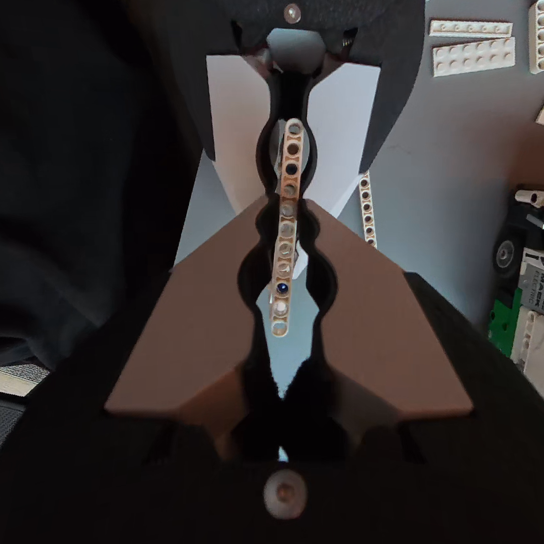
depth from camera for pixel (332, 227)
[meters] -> It's about 0.112 meters away.
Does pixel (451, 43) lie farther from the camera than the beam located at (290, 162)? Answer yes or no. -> yes
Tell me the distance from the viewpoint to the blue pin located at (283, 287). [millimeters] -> The blue pin located at (283, 287) sits about 150 millimeters away.
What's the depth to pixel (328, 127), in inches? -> It's roughly 5.4 inches from the lens.
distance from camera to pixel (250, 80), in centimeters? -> That's 13.2 centimeters.
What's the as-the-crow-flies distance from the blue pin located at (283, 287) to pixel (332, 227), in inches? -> roughly 1.8 inches
